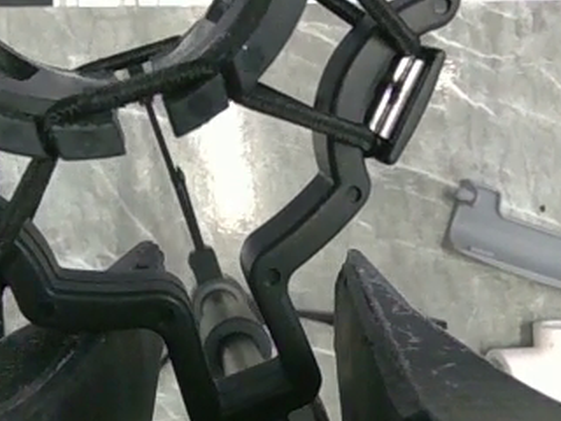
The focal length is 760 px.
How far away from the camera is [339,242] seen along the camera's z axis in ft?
1.272

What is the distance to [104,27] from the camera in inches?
14.11

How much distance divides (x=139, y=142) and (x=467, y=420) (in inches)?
12.24

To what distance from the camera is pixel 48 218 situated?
36.1 cm

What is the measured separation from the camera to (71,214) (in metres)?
0.363

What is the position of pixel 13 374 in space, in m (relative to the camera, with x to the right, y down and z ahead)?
(-0.029, 0.018, 0.084)

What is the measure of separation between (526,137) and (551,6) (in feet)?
0.238

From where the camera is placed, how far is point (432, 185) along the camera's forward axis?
0.395 meters

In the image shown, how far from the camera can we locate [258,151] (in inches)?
14.88

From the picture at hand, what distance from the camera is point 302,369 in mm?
121

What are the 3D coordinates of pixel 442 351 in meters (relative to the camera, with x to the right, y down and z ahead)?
(0.020, 0.017, 0.093)

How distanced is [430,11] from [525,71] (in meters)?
0.310

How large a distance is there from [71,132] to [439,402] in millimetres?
64

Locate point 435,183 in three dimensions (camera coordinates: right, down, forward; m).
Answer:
(0.081, -0.014, 0.395)

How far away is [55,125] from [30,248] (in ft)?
0.064

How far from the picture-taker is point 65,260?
36.3 cm

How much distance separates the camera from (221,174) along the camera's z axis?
1.231ft

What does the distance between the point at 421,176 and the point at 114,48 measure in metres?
0.168
